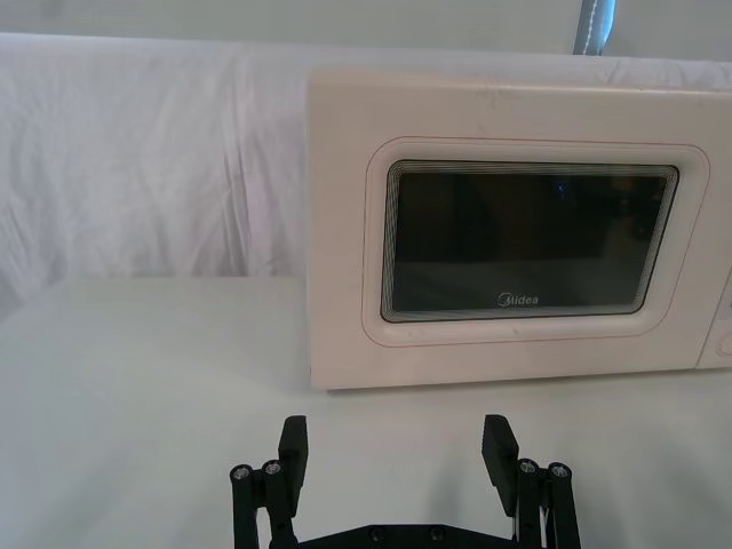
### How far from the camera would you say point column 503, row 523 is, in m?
Around 0.277 m.

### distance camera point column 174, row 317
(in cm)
Around 51.4 cm.

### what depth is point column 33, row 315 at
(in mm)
Around 505 mm.

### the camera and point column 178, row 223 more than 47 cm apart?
Yes.

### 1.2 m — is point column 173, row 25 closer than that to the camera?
Yes.

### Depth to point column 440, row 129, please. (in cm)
Around 29.8 cm.

